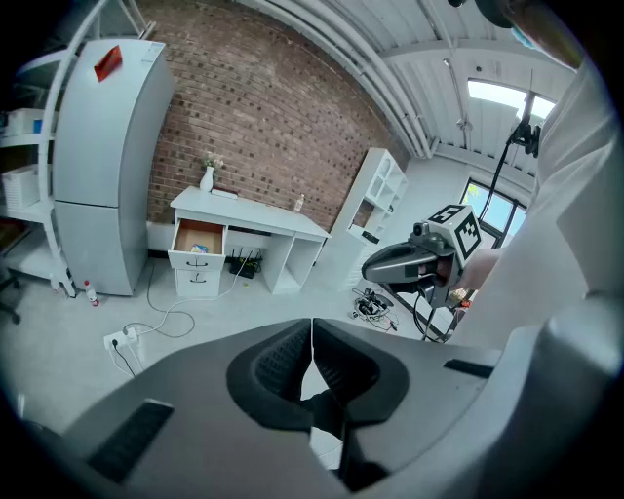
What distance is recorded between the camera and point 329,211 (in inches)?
84.80

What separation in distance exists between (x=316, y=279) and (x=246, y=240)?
45.29 inches

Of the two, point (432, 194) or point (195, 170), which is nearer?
point (195, 170)

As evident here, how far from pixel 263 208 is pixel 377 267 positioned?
135.2 centimetres

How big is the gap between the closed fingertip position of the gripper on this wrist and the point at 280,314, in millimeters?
1385

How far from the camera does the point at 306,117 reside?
1268 mm

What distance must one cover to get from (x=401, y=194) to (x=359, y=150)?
50.48 inches

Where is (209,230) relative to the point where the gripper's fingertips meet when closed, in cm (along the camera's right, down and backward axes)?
(-76.5, -18.3, -85.0)

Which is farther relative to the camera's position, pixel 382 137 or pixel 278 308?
pixel 382 137

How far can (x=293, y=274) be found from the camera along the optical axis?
5.850 ft

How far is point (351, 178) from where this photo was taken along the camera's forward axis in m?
2.049

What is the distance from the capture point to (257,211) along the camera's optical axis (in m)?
1.205

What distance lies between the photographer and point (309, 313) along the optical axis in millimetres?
1495

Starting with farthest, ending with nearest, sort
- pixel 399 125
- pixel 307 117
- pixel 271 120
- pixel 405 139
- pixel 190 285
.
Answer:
1. pixel 405 139
2. pixel 399 125
3. pixel 307 117
4. pixel 271 120
5. pixel 190 285

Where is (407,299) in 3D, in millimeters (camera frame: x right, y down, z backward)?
(1886, 1026, -2535)

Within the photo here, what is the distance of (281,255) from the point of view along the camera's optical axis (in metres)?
1.400

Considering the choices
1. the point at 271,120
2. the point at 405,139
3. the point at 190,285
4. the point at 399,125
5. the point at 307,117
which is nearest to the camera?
the point at 190,285

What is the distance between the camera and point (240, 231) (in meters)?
1.452

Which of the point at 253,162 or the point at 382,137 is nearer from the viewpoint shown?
the point at 253,162

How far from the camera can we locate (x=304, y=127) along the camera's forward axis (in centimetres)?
131.9

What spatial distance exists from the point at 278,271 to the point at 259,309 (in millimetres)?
405

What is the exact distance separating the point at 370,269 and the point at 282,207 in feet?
5.421

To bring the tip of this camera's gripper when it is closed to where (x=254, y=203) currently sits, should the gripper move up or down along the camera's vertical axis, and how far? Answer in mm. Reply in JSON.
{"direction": "up", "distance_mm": 509}

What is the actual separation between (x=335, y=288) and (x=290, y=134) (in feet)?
6.607

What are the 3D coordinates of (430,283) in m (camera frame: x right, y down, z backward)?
(0.194, 0.058, -0.199)

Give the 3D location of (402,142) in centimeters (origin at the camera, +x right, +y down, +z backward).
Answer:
(174.1, -203.0, -221.6)

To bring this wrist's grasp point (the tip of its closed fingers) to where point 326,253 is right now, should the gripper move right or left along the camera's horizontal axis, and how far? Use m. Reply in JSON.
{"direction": "right", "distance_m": 0.219}
